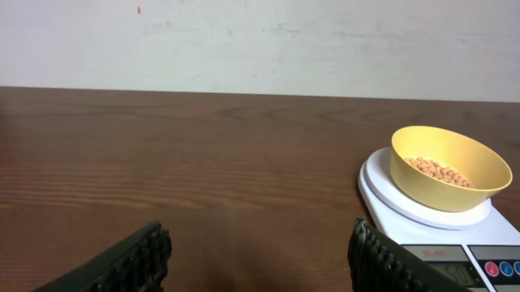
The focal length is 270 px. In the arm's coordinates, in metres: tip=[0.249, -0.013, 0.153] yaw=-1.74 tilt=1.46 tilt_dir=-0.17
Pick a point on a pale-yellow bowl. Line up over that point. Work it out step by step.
Pale-yellow bowl: pixel (432, 143)
Going straight down, the gripper lands: below the picture
Error right in the picture ≈ 0.227 m
Error up in the picture ≈ 0.228 m
Picture right, in the arm's axes = (cos(yaw), sin(yaw)) = (cos(-1.74), sin(-1.74)) = (-0.168, -0.986)
Picture up, in the arm's axes = (-sin(yaw), cos(yaw)) = (0.986, -0.168)
Move = error right × picture right + error up × picture up = 0.227 × (-0.168, -0.986) + 0.228 × (0.986, -0.168) = (0.187, -0.262) m
Target = tip + move = (0.249, -0.013) + (0.187, -0.262) = (0.436, -0.275) m
Distance to move = √(0.187² + (-0.262)²) = 0.322 m
Lined up before moving (within 0.02 m)? 0.322 ≥ 0.02, so no
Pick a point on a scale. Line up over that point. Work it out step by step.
Scale: pixel (465, 242)
Going straight down, the gripper lands: below the picture
Error right in the picture ≈ 0.218 m
Error up in the picture ≈ 0.112 m
Picture right, in the arm's axes = (cos(yaw), sin(yaw)) = (cos(-1.74), sin(-1.74)) = (-0.168, -0.986)
Picture up, in the arm's axes = (-sin(yaw), cos(yaw)) = (0.986, -0.168)
Move = error right × picture right + error up × picture up = 0.218 × (-0.168, -0.986) + 0.112 × (0.986, -0.168) = (0.074, -0.234) m
Target = tip + move = (0.249, -0.013) + (0.074, -0.234) = (0.323, -0.247) m
Distance to move = √(0.074² + (-0.234)²) = 0.245 m
Lined up before moving (within 0.02 m)? 0.245 ≥ 0.02, so no
